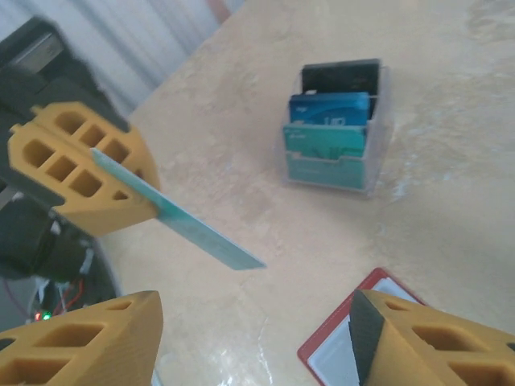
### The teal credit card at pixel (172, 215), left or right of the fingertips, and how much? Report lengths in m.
0.039m to the left

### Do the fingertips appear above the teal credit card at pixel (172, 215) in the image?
no

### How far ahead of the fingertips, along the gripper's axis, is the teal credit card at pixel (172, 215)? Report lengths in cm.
~5.4cm

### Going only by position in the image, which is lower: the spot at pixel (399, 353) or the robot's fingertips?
the spot at pixel (399, 353)

